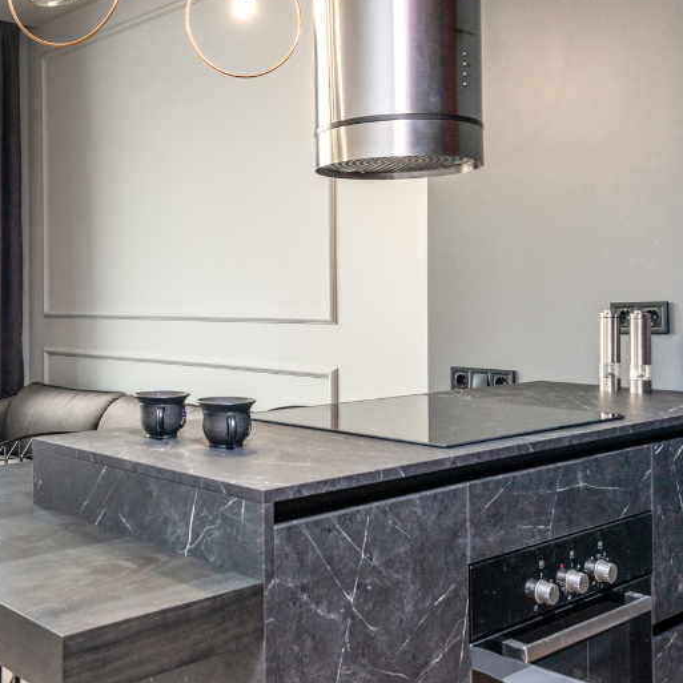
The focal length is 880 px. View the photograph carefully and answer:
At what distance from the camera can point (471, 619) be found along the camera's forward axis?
137 cm

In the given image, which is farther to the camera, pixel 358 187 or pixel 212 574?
pixel 358 187

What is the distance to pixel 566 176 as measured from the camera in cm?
242

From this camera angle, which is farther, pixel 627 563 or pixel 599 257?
pixel 599 257

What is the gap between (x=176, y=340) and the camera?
389 cm

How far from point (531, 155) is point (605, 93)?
252 mm

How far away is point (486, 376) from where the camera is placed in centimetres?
259

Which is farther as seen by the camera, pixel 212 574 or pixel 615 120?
pixel 615 120

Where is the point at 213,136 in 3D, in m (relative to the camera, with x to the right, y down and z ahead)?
(-0.53, -0.86, 3.66)

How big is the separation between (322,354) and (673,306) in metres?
1.40

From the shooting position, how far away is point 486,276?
259cm

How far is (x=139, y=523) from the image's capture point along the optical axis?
1303 mm

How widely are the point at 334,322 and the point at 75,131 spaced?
80.6 inches

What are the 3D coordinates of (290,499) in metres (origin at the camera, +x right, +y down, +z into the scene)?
(-0.07, 0.21, 1.15)

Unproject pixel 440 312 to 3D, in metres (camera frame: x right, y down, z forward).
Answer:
(0.30, -0.09, 2.70)

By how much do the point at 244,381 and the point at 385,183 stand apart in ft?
3.55

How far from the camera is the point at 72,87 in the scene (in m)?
4.43

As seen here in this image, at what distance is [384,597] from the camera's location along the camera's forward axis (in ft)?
4.10

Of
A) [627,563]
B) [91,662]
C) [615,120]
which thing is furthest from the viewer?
[615,120]

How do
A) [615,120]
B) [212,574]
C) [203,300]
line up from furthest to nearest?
[203,300] → [615,120] → [212,574]

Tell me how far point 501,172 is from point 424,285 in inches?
19.3

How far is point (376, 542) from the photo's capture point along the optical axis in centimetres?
124

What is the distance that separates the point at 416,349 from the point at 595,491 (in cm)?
137
